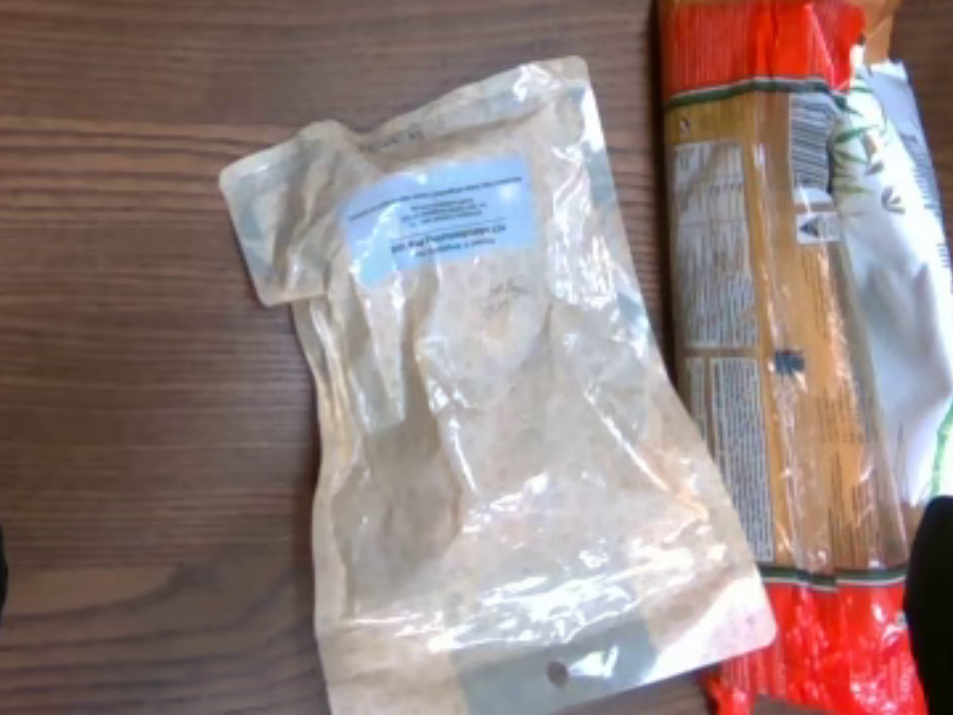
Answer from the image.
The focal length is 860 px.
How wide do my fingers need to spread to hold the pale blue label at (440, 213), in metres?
0.03 metres.
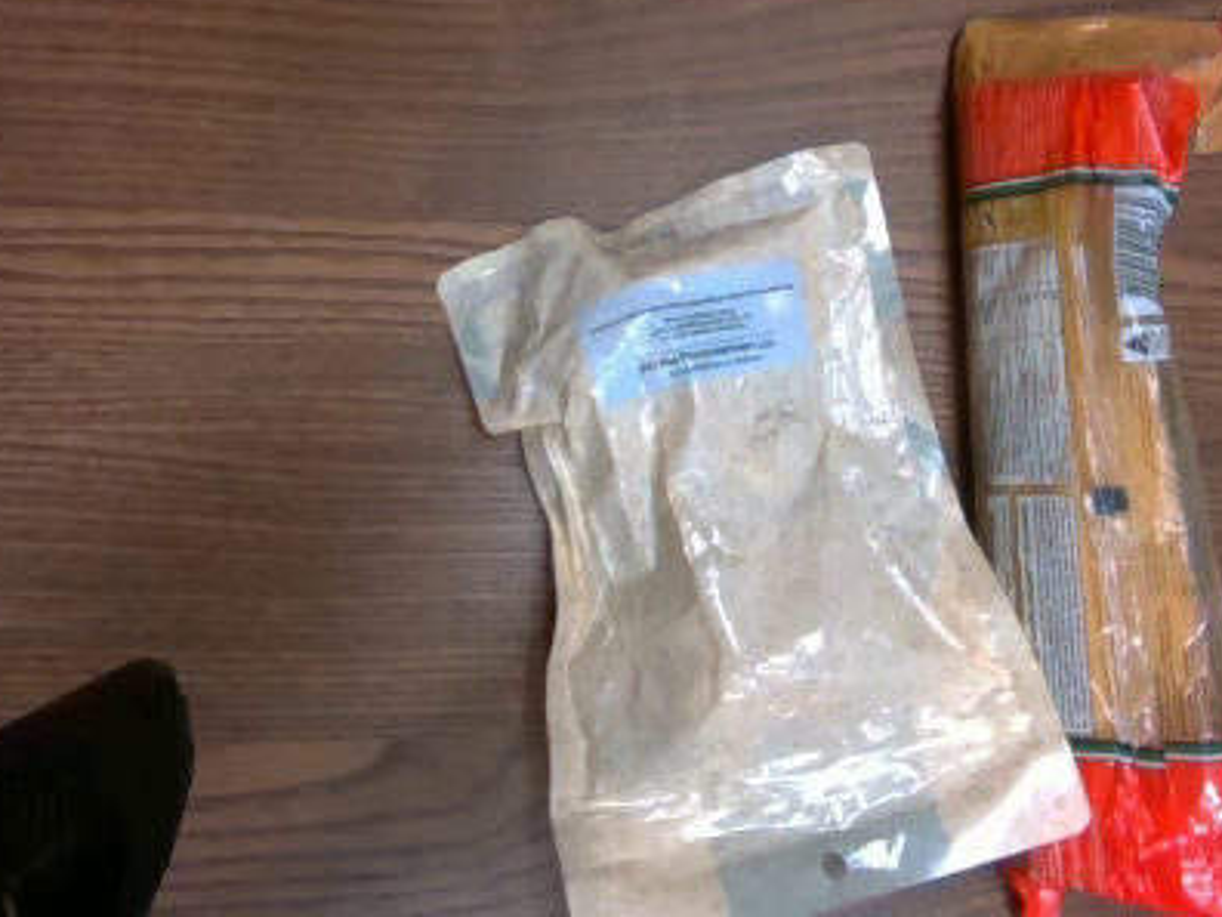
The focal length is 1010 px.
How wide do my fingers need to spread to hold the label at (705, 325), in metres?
0.03 metres.
